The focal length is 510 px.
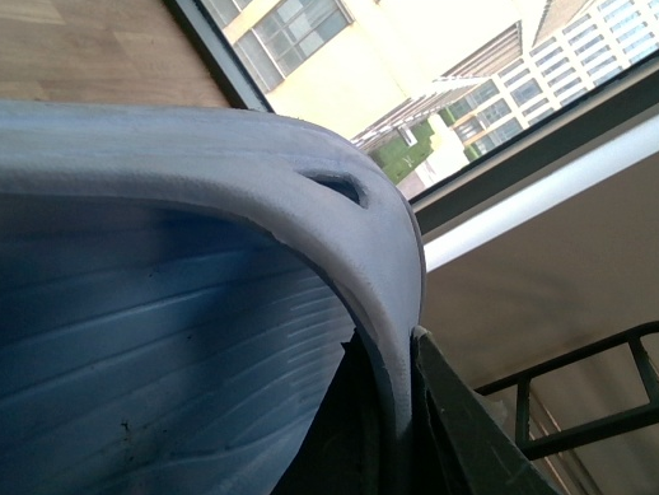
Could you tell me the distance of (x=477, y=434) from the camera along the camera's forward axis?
0.227ft

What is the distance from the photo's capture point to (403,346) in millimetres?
77

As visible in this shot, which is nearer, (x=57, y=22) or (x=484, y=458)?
(x=484, y=458)

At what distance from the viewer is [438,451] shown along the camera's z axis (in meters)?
0.073

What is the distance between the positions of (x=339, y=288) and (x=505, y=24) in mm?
1149

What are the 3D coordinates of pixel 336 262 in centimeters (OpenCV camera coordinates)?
(0.1, 0.2, 7.1)

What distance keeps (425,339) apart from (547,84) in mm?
1068

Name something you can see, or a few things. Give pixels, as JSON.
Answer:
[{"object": "pale blue rubber slide", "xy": [163, 309]}]

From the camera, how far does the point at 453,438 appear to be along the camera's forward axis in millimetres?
70

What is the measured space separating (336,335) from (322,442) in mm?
119

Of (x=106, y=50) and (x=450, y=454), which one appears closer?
(x=450, y=454)

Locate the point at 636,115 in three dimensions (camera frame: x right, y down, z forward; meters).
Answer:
(0.504, -0.217, 0.812)

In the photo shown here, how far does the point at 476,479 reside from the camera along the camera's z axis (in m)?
0.064

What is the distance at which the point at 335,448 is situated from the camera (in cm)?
6.7

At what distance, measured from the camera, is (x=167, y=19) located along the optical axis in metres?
1.172

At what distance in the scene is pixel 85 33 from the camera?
91.5cm

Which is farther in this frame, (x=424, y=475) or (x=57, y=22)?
(x=57, y=22)
